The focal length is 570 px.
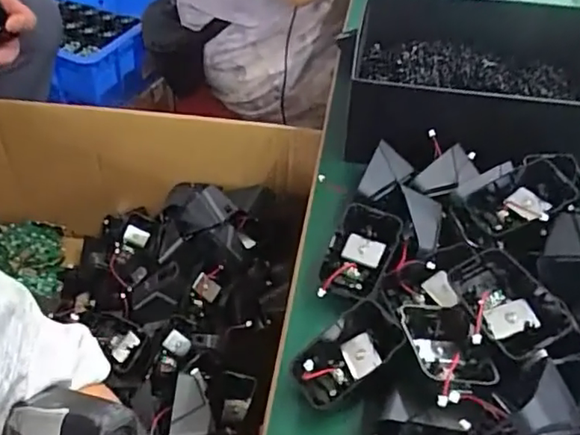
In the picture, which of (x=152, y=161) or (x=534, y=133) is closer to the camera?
(x=534, y=133)

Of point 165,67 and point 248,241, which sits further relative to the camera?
point 165,67

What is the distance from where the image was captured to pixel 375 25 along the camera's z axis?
23.85 inches

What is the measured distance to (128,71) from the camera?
107.2cm

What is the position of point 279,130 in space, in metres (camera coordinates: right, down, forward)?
(-0.012, -0.107, 0.696)

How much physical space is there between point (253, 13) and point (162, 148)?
0.942 ft

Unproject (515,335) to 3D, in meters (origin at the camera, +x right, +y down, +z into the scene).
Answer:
(0.134, 0.070, 0.335)

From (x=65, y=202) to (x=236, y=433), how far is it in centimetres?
46.4

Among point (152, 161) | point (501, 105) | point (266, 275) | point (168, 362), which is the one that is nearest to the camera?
point (501, 105)

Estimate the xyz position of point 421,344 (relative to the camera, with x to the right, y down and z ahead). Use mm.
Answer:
(82, 79, 352)

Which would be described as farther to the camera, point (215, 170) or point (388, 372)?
point (215, 170)

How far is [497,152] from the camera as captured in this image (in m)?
0.47

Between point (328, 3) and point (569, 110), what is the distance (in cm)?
58.7

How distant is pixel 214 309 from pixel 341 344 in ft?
0.89

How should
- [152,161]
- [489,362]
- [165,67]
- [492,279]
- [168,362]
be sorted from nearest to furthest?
[489,362] < [492,279] < [168,362] < [152,161] < [165,67]

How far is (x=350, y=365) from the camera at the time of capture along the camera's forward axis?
1.157 feet

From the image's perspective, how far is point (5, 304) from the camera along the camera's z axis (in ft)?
0.76

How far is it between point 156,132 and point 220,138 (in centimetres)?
8.0

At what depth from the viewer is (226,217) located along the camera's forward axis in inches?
25.23

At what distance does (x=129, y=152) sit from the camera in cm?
73.0

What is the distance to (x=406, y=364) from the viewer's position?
0.32 meters

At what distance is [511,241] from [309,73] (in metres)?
0.58

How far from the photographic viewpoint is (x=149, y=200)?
0.79 meters
